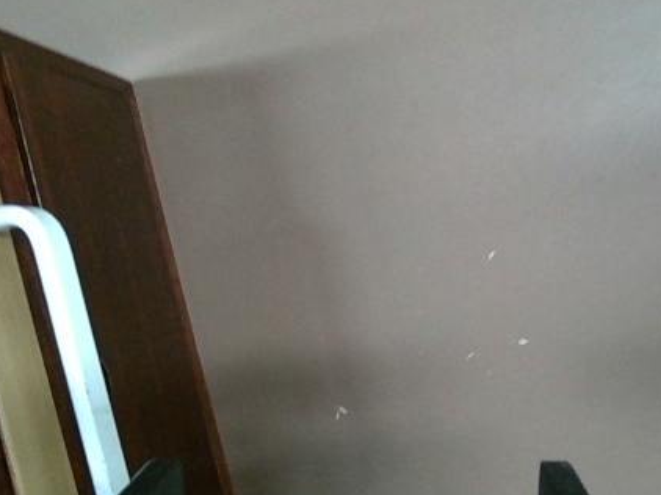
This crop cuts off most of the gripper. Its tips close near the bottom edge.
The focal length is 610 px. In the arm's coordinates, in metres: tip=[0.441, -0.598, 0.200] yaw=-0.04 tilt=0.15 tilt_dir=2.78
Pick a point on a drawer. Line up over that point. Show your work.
Drawer: at (2, 351)
Going straight down, the gripper lands at: (429, 350)
Gap right in the image ≈ -0.153 m
Gap up in the image ≈ 0.028 m
Image right, in the arm's axes = (cos(yaw), sin(yaw)) = (cos(-0.04), sin(-0.04)) = (0.999, -0.040)
Image up, in the arm's axes = (-sin(yaw), cos(yaw)) = (0.040, 0.999)
Move = gap right × image right + gap up × image up = -0.153 × (0.999, -0.040) + 0.028 × (0.040, 0.999) = (-0.152, 0.034) m
Goal = tip + move = (0.441, -0.598) + (-0.152, 0.034) = (0.289, -0.564) m
Length of the move = √((-0.152)² + 0.034²) = 0.156 m
Lined up to begin with (within 0.02 m)? 0.156 ≥ 0.02, so no
